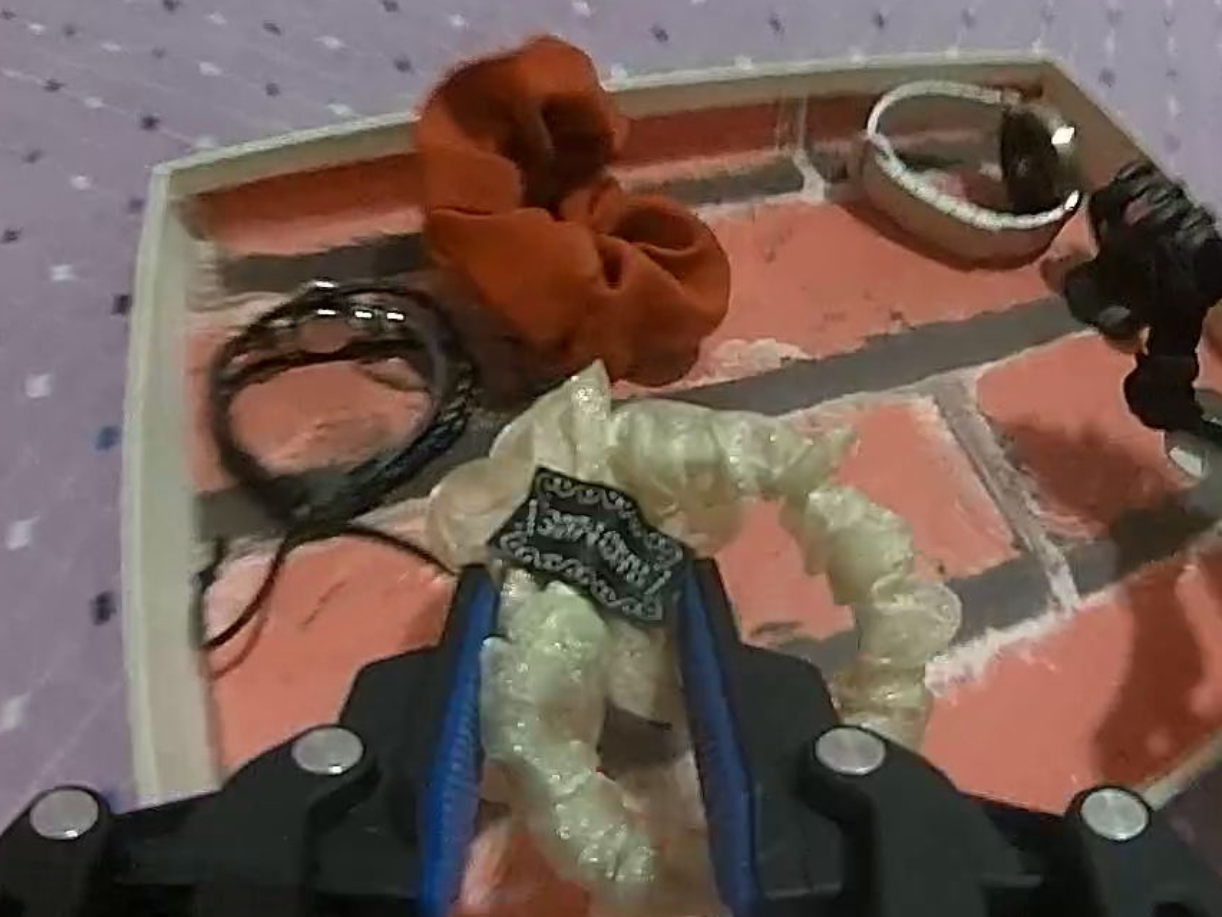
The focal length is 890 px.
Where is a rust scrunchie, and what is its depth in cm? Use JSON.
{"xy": [608, 276], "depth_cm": 21.5}
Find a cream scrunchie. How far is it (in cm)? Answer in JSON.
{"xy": [704, 477], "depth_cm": 11.7}
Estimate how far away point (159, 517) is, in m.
0.18
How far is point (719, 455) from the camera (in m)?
0.12
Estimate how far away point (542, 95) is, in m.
0.21
